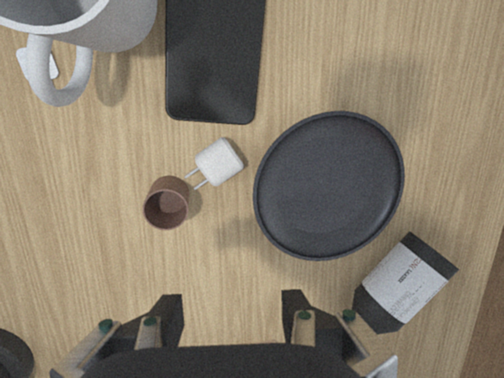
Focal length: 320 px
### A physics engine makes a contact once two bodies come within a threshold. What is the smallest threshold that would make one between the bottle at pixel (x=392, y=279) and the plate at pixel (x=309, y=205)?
26 mm

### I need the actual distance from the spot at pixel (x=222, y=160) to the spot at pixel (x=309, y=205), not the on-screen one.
104 mm

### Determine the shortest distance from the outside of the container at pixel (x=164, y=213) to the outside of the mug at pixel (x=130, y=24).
80 mm

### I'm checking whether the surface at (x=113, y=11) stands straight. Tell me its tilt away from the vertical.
0°

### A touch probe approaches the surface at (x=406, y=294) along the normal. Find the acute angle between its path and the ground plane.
62°

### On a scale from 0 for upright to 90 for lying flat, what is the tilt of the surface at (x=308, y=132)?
66°

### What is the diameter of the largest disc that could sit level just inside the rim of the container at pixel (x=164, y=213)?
33 mm

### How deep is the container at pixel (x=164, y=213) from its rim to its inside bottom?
32 mm

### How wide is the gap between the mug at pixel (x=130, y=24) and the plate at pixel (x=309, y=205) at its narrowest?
126 mm

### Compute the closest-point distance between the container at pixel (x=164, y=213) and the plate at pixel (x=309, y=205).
55 mm

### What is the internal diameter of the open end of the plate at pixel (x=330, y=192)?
139 mm

